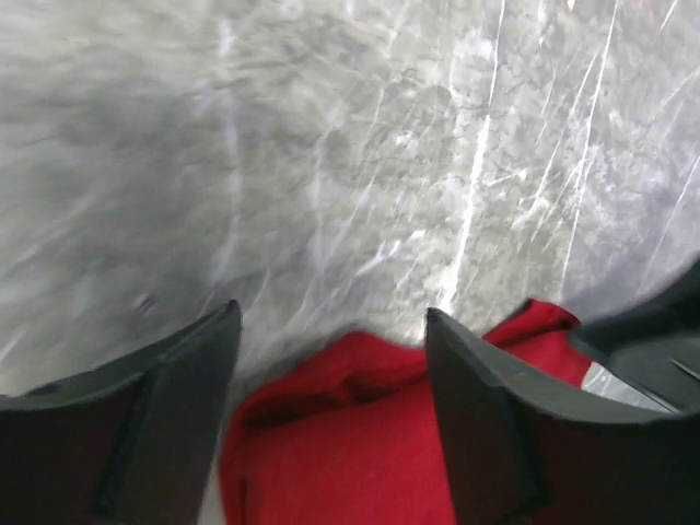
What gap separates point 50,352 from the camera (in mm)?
127

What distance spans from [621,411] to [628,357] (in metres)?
0.197

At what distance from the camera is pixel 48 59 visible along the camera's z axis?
0.110 meters

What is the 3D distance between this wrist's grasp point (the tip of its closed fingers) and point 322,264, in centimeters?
3.1

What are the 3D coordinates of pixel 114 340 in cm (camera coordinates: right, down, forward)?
(-7.5, 2.4, 13.6)

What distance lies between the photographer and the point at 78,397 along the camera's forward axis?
69 mm

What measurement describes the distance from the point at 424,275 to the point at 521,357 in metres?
0.100

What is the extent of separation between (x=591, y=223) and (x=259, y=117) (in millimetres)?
246

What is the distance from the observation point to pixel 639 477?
0.044 meters

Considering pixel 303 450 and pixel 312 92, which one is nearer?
pixel 312 92

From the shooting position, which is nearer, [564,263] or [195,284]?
[195,284]

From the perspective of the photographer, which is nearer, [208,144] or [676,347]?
[208,144]

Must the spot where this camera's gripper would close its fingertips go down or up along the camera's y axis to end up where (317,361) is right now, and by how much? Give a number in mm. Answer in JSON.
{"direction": "down", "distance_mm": 23}

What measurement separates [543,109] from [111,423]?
244 mm

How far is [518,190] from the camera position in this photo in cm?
23.7

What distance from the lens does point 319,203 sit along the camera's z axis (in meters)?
0.167

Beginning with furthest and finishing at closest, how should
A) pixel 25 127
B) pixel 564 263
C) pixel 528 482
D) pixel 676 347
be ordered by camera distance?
pixel 564 263, pixel 676 347, pixel 25 127, pixel 528 482

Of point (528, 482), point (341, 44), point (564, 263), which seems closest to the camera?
point (528, 482)

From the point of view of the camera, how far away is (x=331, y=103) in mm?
159

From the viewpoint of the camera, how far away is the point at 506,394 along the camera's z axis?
76mm

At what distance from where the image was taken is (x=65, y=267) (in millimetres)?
124

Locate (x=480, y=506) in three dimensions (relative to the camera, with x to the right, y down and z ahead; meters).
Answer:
(0.026, 0.048, 0.085)

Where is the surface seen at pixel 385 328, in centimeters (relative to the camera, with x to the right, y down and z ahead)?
(1.8, 3.0, 20.4)

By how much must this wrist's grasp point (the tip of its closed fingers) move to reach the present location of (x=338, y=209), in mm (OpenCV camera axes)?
(2, -40, 23)

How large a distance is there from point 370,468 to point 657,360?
16.3 centimetres

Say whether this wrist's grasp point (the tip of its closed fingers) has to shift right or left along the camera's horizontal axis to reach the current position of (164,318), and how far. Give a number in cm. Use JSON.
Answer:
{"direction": "left", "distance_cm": 5.6}

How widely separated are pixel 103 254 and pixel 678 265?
19.00 inches
